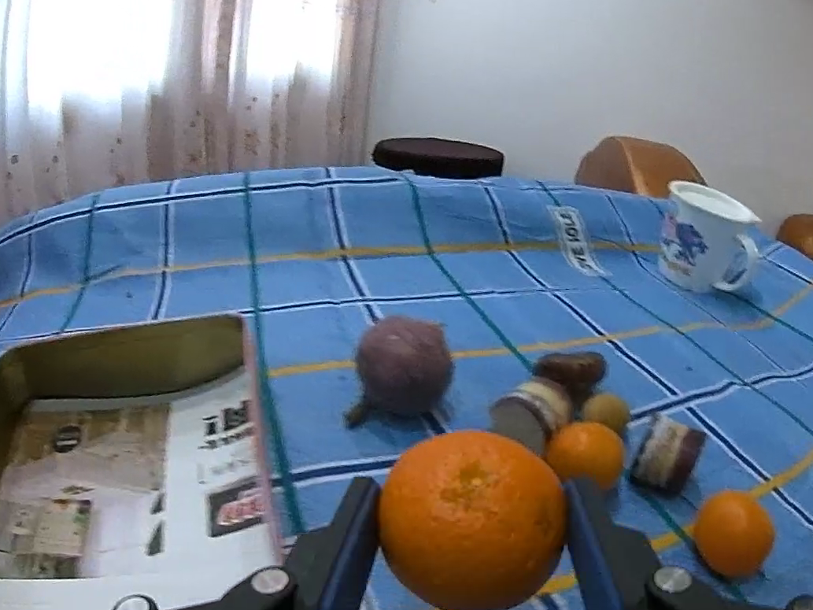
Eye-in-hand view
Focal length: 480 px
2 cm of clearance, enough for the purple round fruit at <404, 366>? no
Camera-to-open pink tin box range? 16.4 cm, roughly.
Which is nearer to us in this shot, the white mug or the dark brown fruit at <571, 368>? The dark brown fruit is nearer.
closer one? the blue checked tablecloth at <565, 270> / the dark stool The blue checked tablecloth is closer.
